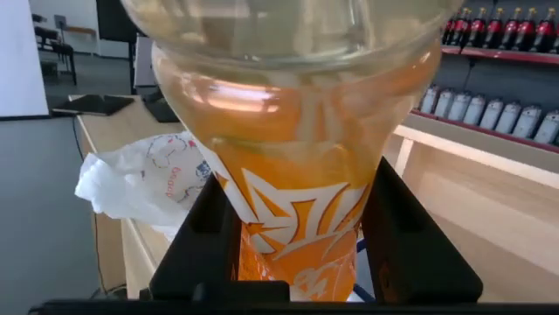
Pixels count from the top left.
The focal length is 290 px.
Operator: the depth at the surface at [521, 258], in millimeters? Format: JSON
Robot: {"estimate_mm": 421}
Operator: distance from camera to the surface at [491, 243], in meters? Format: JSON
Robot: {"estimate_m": 0.449}
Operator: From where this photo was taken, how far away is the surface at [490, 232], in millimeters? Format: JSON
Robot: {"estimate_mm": 450}
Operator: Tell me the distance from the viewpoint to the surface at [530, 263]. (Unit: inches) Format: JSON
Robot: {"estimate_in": 16.3}
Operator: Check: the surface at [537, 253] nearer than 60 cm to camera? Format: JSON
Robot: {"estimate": true}
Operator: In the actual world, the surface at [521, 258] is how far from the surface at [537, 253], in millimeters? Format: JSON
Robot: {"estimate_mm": 21}
